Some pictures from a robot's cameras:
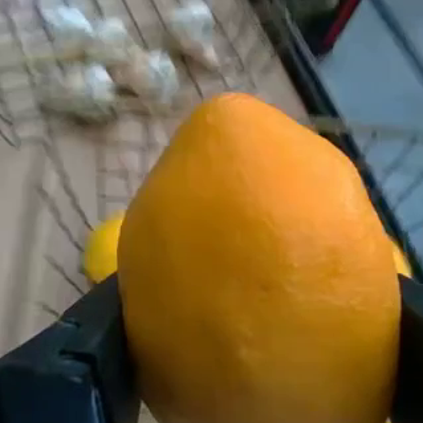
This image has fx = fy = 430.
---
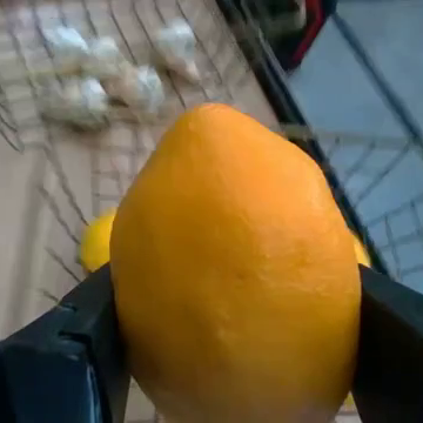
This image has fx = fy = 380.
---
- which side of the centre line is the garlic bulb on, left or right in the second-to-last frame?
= left
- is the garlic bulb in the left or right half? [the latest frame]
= left
